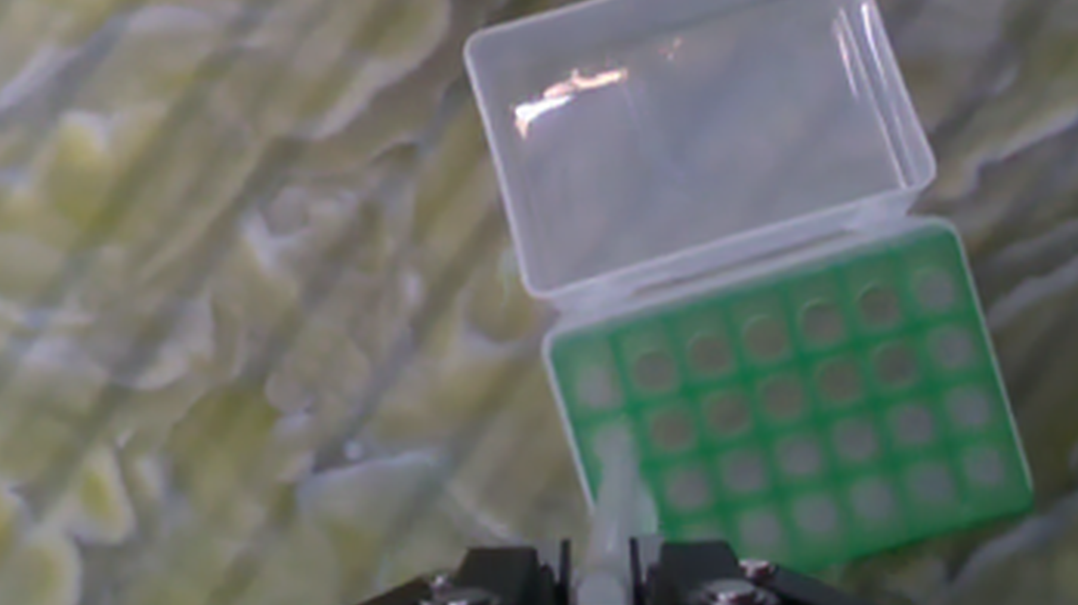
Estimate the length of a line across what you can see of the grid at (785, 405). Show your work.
Physical span ≈ 8.2 cm
Edges: (751, 286), (831, 562)
Span in pixels = sqrt((831 - 751)^2 + (562 - 286)^2) = 287 px
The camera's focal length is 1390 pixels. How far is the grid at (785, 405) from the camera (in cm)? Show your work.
Distance from the camera = focal length * physical span / span in pixels = 1390 * 8.2 / 287 = 39.7 cm
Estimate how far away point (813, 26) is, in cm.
51.7
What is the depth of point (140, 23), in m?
0.524
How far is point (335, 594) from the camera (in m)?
0.537
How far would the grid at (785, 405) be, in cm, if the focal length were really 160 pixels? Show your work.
Distance from the camera = focal length * physical span / span in pixels = 160 * 8.2 / 287 = 4.6 cm
